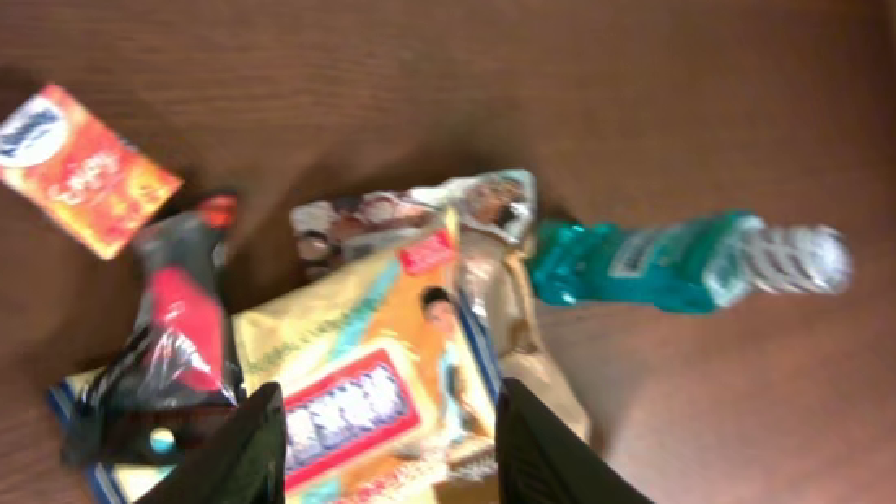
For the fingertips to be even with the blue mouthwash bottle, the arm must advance 6.6 in.
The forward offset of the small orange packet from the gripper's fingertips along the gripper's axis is 6.2 in.
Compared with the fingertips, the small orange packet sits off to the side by 6.1 in left.
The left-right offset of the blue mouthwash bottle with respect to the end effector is 6.2 in right.
